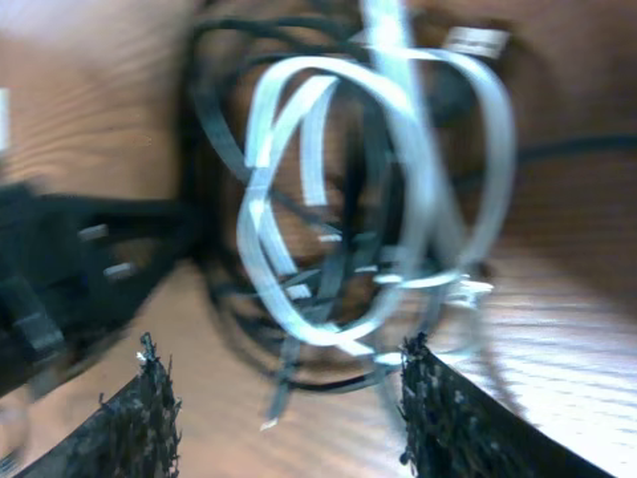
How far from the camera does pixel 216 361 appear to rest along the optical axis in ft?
0.752

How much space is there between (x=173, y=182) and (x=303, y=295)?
0.386ft

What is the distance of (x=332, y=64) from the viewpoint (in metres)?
0.181

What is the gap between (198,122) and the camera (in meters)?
0.238

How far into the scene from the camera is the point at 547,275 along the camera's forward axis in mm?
135

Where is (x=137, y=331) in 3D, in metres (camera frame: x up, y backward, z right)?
(-0.063, -0.282, -0.124)

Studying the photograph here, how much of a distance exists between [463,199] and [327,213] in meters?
0.057

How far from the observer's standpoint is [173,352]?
25.5cm

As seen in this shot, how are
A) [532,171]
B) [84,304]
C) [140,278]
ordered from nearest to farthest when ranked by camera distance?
1. [532,171]
2. [84,304]
3. [140,278]

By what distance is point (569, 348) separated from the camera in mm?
131

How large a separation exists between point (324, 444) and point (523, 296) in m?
0.103

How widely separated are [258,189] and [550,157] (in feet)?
0.404

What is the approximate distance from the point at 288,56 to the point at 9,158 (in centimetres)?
42.8

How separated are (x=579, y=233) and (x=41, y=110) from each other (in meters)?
0.452

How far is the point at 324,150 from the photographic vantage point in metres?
0.184

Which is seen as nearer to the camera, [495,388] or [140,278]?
[495,388]

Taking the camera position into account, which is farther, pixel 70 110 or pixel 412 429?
pixel 70 110

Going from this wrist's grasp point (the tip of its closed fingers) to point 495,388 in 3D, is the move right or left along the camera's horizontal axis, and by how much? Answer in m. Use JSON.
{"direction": "right", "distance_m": 0.066}

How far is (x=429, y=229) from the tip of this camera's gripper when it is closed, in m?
0.087

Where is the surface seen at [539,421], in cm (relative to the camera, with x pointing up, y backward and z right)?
(-5.5, -13.6, 6.6)

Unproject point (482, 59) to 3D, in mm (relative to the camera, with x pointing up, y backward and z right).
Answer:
(59, -146, 53)

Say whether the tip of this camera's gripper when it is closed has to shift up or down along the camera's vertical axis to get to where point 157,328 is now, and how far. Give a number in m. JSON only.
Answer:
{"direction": "down", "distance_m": 0.023}

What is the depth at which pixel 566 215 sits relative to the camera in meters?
0.132

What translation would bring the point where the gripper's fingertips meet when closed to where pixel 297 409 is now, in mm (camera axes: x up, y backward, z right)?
(-42, -99, 0)

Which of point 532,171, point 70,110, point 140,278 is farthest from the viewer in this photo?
point 70,110

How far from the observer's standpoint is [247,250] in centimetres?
21.3
